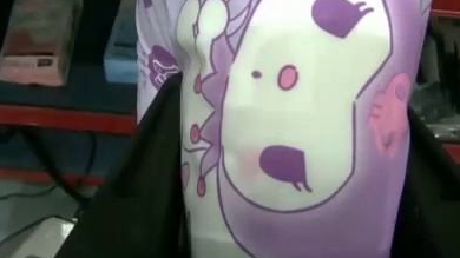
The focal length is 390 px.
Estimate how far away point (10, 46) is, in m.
0.711
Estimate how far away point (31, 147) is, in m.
1.062
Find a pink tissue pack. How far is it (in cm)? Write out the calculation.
Pixel: (38, 44)
Edge pixels: (7, 30), (72, 43)
Span in the image = √((72 − 7)² + (43 − 30)²) = 66 px
True span ≈ 12.3 cm
Distance = focal length × true span ÷ span in the image = 390 × 12.3 ÷ 66 = 72.7 cm
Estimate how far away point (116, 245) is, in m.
0.071
